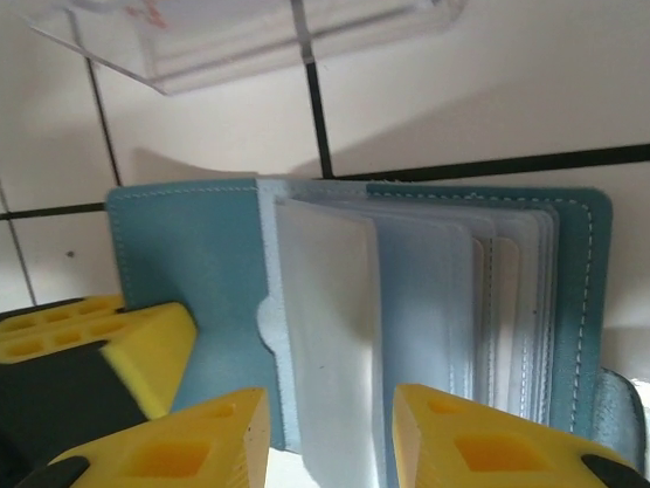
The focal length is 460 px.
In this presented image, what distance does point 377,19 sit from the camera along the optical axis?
11.6 cm

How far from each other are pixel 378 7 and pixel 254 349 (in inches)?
4.68

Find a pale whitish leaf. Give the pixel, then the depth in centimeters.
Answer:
(327, 341), 13.3 centimeters

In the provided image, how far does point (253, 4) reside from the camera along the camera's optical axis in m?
0.129

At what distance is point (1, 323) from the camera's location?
6.16 inches

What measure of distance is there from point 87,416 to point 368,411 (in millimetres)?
85

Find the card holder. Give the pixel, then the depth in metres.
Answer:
(181, 270), 0.168 metres

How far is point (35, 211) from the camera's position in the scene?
0.746ft

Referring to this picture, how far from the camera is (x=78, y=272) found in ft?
0.726

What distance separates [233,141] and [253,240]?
3.4 cm

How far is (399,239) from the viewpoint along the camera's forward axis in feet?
0.373

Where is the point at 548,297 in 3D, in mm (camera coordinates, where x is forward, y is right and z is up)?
(110, 54, -13)

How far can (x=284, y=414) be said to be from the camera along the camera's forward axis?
172 mm

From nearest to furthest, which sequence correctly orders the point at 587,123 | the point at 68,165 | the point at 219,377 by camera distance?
the point at 587,123 → the point at 219,377 → the point at 68,165

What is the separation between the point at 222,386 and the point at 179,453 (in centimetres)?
11.2

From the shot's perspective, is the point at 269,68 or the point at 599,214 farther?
the point at 269,68

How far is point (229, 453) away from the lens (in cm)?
6.5

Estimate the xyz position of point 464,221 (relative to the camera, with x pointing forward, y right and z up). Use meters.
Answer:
(0.111, 0.034, 0.005)

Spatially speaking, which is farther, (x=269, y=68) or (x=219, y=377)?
(x=219, y=377)
